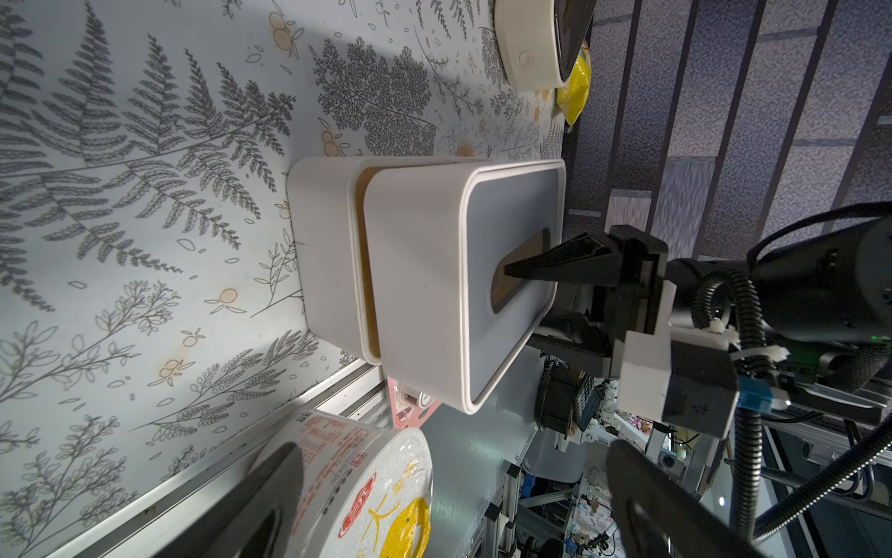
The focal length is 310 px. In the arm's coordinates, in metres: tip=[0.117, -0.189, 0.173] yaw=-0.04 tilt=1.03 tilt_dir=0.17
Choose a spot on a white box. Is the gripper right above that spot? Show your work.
White box: pixel (328, 251)
Spot straight below the gripper: (210, 331)
Gap right in the picture ≈ 0.052 m
Gap up in the picture ≈ 0.037 m
Picture right, in the arm's axes = (cos(yaw), sin(yaw)) = (cos(-0.04), sin(-0.04)) = (0.999, -0.040)
Picture up, in the arm's axes = (-sin(yaw), cos(yaw)) = (0.040, 0.999)
Move = gap right * picture right + gap up * picture up = 0.052 * (0.999, -0.040) + 0.037 * (0.040, 0.999) = (0.053, 0.035) m
Target = tip + move = (0.117, -0.189) + (0.053, 0.035) = (0.170, -0.154) m
Length of the move = sqrt(0.053^2 + 0.035^2) = 0.064 m
Lined up (within 0.02 m)? 0.064 >= 0.02, so no
